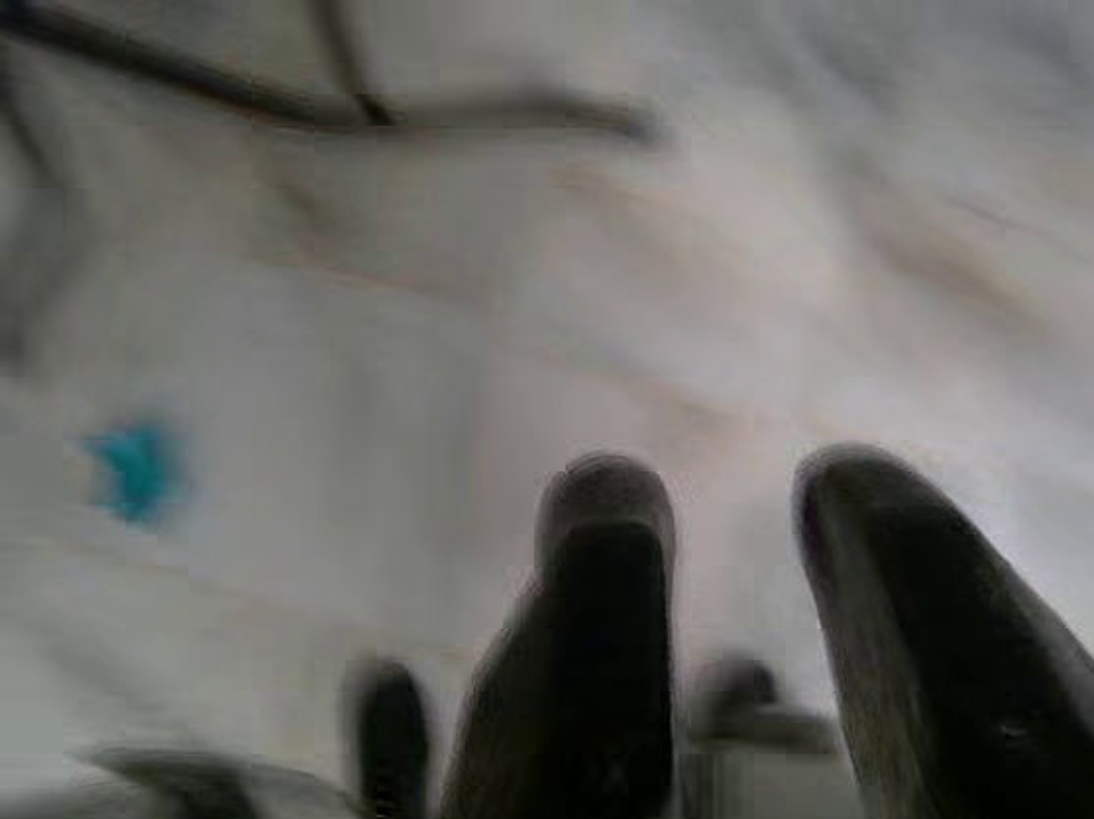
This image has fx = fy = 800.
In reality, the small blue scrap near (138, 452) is 0.072 metres wide.
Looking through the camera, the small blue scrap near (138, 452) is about 0.751 metres away.
